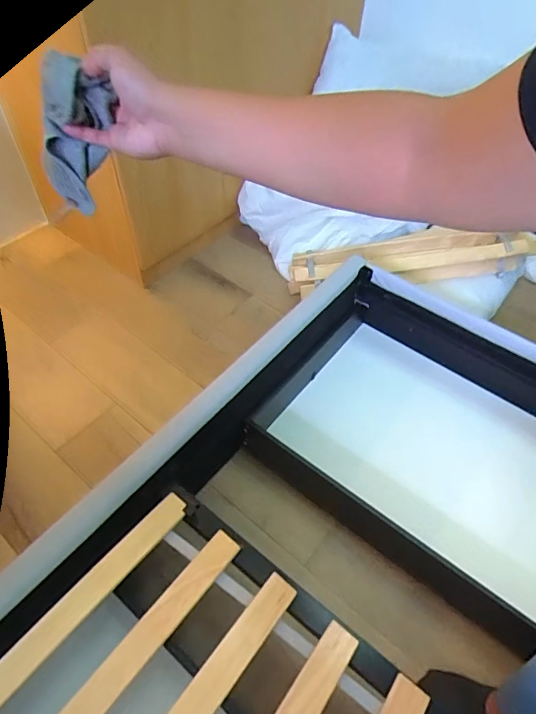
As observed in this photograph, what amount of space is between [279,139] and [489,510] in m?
1.11

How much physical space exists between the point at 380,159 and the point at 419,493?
1.02 meters

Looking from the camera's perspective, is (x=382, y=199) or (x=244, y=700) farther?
(x=244, y=700)

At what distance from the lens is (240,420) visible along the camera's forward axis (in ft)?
3.30

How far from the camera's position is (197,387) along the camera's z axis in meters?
1.24

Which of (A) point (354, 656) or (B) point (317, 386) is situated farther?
(B) point (317, 386)

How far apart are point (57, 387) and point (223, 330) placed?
49.1cm

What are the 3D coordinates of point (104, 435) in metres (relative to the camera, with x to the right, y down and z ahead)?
(-0.412, 0.197, 1.096)

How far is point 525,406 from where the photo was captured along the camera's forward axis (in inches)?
46.50

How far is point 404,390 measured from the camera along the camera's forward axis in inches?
50.71

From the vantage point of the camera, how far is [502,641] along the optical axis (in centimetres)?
94.2

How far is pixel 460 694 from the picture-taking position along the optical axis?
0.84m

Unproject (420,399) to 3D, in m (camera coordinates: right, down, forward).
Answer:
(0.448, 0.123, 1.275)

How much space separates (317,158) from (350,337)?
96.9 cm

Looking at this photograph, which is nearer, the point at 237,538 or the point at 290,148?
the point at 290,148

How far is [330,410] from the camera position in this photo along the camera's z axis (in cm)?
122.7

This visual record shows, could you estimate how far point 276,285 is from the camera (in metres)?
1.48

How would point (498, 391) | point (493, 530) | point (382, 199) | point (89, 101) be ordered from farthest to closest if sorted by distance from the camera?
point (498, 391), point (493, 530), point (89, 101), point (382, 199)

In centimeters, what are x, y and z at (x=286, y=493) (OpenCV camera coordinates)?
(4.6, 34.2, 109.0)

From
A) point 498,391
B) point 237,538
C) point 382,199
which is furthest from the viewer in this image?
point 498,391

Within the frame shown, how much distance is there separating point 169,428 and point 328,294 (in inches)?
22.17

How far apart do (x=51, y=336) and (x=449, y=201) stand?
3.893 ft

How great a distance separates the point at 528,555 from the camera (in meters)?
1.06
